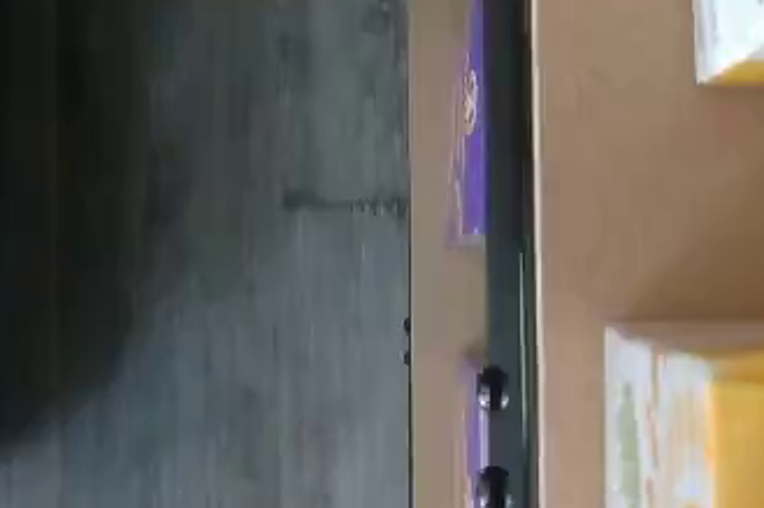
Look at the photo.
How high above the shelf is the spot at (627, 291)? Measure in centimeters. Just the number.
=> 0.0
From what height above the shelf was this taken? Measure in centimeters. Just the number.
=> 24.5
